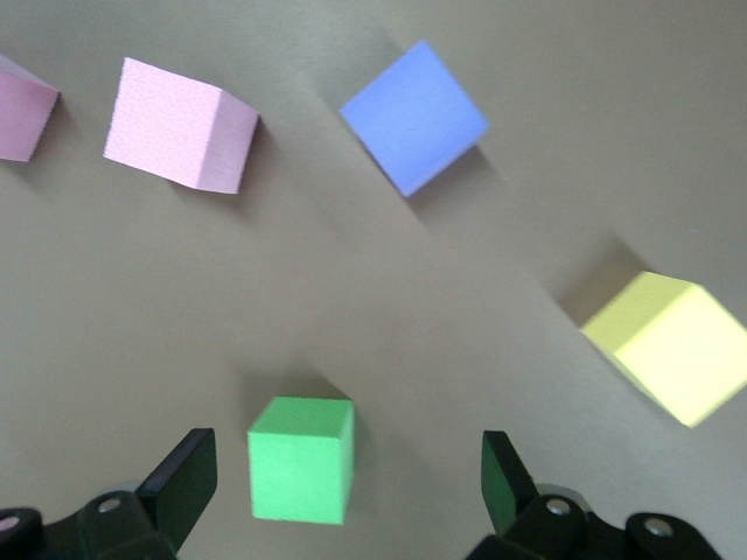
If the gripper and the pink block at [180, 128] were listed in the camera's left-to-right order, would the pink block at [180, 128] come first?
Yes
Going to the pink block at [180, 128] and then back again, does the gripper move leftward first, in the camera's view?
Yes
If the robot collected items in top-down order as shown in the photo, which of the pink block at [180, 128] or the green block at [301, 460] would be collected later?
The green block
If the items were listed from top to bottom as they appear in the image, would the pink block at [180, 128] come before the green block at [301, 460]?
Yes
